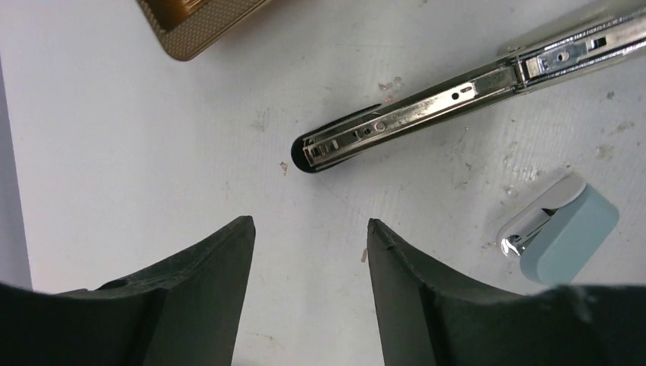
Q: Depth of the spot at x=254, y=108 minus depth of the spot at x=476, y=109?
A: About 2.1 in.
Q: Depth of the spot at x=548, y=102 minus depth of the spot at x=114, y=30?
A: About -2.4 in.
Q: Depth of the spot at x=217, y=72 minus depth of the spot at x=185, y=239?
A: About -1.9 in.
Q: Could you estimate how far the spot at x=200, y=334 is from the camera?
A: About 3.4 in.
